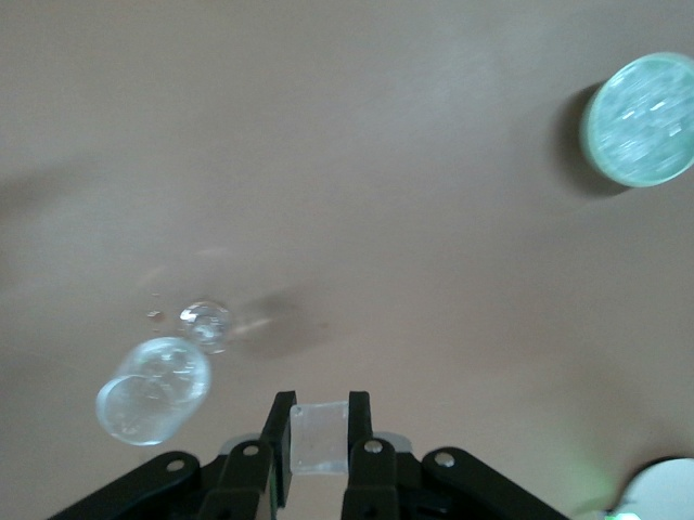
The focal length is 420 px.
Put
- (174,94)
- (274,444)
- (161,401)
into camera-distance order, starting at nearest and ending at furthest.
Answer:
(274,444) < (161,401) < (174,94)

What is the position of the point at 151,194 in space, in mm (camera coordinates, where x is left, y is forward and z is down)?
(233, 492, -79)

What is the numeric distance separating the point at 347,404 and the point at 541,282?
1.477 ft

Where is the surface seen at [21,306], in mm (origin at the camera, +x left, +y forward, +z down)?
(403, 510, 54)

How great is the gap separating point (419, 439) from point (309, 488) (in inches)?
6.54

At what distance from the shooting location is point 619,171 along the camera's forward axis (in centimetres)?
46.8

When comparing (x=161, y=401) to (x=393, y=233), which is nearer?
(x=161, y=401)

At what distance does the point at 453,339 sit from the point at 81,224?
0.478 m

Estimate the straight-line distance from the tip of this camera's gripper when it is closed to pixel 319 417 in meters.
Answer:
0.015

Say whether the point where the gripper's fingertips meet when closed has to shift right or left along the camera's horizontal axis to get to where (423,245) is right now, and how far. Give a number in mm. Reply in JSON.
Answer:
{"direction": "right", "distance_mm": 102}

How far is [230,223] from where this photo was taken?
502 millimetres

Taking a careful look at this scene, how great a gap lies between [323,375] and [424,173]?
0.931 ft

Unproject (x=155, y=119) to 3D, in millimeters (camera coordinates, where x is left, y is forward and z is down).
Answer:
(222, 477, -163)

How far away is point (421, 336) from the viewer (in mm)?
539

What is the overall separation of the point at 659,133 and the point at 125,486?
0.578 metres

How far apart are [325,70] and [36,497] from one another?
66.9 cm

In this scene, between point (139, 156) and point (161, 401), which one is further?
point (139, 156)

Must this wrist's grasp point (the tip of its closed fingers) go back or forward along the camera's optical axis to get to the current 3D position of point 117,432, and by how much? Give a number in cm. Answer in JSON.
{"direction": "forward", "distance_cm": 16.6}

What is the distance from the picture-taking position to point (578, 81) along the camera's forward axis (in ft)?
1.597

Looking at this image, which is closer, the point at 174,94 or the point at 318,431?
the point at 318,431

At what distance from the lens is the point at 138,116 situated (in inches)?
18.70

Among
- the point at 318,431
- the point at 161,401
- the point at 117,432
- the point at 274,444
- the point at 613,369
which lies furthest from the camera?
the point at 613,369

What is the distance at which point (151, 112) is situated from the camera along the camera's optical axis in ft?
1.558

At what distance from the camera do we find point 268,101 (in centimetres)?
47.8

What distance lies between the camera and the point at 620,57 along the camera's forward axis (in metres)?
0.484

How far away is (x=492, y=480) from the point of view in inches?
3.92

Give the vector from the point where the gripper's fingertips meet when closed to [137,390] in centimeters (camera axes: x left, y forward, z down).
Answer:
(16.5, 18.2, 4.7)
